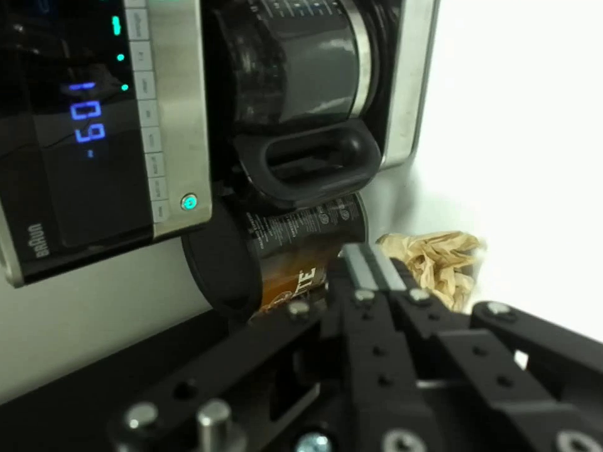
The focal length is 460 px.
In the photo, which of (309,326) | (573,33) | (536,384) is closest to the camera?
(536,384)

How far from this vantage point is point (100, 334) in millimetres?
607

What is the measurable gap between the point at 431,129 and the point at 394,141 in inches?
1.42

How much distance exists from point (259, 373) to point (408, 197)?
383mm

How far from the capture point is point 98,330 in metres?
0.604

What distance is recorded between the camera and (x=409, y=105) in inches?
15.74

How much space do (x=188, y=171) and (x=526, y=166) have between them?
25.4 centimetres

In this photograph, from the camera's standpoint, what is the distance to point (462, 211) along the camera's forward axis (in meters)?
0.416

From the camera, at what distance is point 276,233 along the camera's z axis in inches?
17.55

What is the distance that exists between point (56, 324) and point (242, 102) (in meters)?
0.419

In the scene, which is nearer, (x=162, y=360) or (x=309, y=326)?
(x=309, y=326)

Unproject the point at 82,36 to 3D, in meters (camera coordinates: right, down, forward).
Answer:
(-0.111, -0.097, 0.230)

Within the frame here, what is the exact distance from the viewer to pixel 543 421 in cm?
7.9

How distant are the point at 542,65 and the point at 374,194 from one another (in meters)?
0.201

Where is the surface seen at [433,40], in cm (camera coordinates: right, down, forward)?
(10.9, -15.4, 38.9)

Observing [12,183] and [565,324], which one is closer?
[12,183]

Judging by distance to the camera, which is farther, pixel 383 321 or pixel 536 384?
pixel 383 321

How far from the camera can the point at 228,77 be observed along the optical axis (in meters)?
0.312

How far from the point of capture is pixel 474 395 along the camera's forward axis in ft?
0.300

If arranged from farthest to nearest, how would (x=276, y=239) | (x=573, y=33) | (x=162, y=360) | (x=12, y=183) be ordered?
1. (x=162, y=360)
2. (x=276, y=239)
3. (x=573, y=33)
4. (x=12, y=183)

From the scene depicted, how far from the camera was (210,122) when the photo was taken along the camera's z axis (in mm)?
336

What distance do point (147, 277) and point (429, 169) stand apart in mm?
394

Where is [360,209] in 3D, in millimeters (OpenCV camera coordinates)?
(64, -17, 507)
